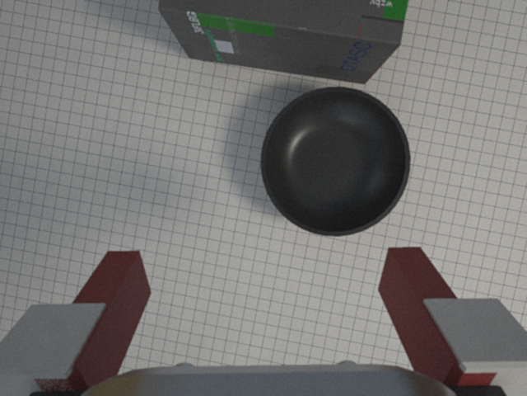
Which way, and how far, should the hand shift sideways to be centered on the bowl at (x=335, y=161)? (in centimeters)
Measured sideways from the fingers, the position of the bowl at (x=335, y=161) is 4.9 centimeters to the right.
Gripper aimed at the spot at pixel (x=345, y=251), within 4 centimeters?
No
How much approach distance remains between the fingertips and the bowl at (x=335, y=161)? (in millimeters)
In the gripper's forward direction, the gap from the tips to the bowl at (x=335, y=161) measures 99 millimeters.
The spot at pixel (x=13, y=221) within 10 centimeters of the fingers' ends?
No
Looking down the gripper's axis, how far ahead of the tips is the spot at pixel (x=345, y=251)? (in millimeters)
Counting only the direction the gripper points, the spot at pixel (x=345, y=251) is ahead of the jaw tips by 73 millimeters.
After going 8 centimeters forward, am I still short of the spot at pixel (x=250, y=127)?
Yes
